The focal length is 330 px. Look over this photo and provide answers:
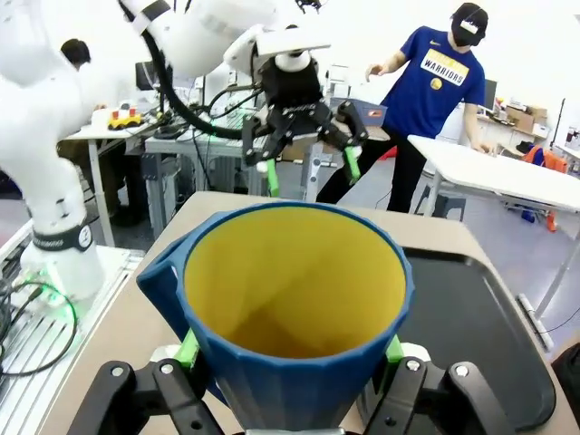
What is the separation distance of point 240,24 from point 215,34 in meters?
0.040

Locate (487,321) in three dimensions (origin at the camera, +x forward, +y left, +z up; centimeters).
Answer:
(40.2, -28.4, -14.0)

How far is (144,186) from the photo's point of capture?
2143 millimetres

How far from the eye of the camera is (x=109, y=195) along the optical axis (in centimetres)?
198.4

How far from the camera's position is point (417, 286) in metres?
0.464

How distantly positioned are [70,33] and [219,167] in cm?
262.5

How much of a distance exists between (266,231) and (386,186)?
321.2cm

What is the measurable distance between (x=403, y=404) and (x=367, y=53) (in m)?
3.877

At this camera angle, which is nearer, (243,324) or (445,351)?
(243,324)

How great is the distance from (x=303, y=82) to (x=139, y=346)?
14.12 inches

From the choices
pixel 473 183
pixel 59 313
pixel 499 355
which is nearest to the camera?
pixel 499 355

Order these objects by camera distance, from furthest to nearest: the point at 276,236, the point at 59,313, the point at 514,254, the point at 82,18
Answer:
the point at 82,18 → the point at 514,254 → the point at 59,313 → the point at 276,236

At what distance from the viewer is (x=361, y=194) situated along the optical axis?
2.898m

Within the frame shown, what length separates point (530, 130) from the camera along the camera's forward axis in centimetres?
299.4

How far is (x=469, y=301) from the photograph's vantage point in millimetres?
440

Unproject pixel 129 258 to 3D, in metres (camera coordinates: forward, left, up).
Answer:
(0.659, 0.356, -0.075)

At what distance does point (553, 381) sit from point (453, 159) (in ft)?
3.401

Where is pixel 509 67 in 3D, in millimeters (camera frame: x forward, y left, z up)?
(2936, -2587, 1855)

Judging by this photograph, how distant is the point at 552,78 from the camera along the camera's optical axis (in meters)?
2.823

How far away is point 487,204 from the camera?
10.245 feet

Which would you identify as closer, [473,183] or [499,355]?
[499,355]

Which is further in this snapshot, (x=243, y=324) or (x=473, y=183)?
(x=473, y=183)

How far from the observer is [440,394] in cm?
8.4
